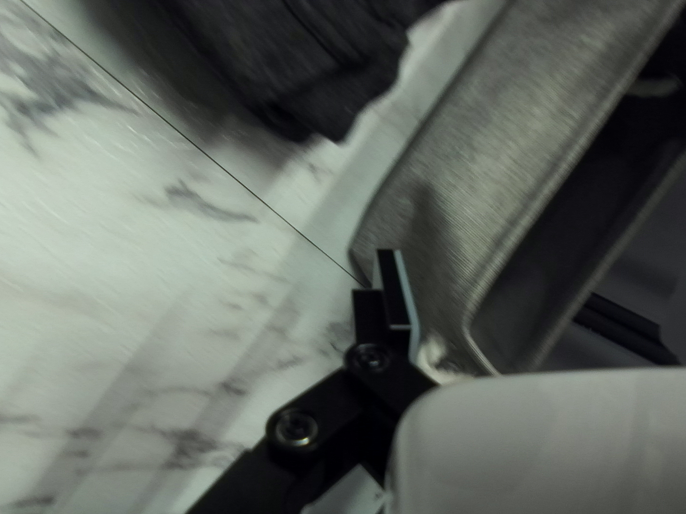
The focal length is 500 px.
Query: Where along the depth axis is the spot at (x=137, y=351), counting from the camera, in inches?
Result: Depth: 12.7 inches.
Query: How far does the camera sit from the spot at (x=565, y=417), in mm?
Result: I'd say 74 millimeters.
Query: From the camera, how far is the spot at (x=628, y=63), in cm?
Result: It's 34.2 centimeters away.
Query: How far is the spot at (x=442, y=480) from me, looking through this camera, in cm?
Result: I'd say 6.7 centimeters.
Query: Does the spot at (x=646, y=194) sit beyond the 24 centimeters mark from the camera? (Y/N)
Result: Y
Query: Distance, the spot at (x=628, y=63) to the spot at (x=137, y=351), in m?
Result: They're about 0.376 meters apart.
